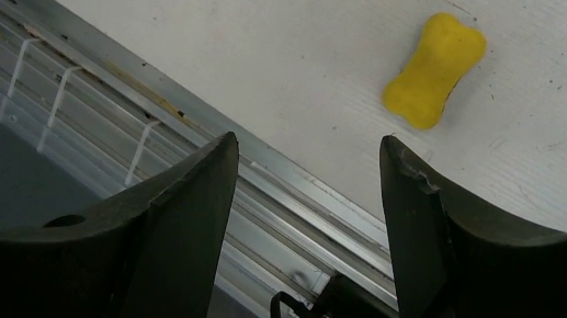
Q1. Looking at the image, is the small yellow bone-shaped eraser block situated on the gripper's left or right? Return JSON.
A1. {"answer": "right"}

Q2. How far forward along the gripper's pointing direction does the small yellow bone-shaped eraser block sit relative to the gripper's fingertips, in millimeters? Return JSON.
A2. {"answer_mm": 110}

